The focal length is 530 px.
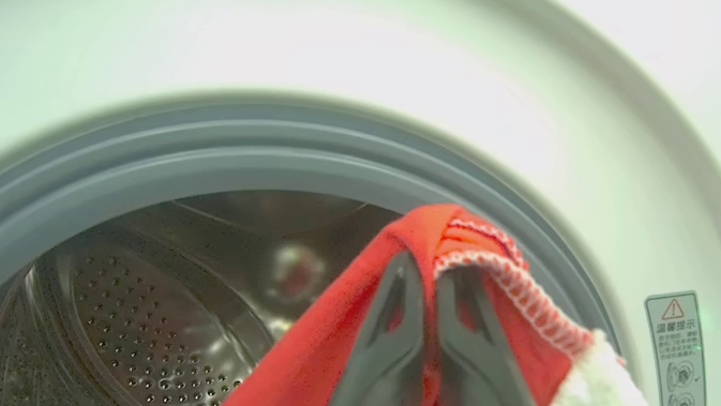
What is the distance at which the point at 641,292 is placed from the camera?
0.215 m

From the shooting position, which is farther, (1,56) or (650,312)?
(650,312)

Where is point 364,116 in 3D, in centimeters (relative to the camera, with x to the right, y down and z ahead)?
(0.2, -3.1, 18.6)

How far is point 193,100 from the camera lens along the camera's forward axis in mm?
177

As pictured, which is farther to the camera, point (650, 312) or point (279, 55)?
point (650, 312)

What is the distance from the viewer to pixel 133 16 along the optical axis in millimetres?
167

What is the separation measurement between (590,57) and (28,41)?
0.604 ft

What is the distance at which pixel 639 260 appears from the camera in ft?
0.690

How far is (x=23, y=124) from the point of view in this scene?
17.3 centimetres

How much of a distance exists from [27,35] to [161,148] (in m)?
0.050

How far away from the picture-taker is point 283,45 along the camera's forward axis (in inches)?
6.85

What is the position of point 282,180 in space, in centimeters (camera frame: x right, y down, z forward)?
(-2.6, -0.8, 18.7)

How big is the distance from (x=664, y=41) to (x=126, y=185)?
0.193m

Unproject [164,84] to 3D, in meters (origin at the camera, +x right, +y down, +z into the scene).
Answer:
(-0.062, -0.038, 0.174)

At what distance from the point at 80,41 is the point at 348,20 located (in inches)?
3.23

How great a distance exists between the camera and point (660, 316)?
22.0 cm

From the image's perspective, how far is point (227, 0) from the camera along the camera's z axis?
16.8 centimetres

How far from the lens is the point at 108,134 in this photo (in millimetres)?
177

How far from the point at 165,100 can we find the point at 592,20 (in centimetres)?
14.6

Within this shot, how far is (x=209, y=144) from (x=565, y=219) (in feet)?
0.445
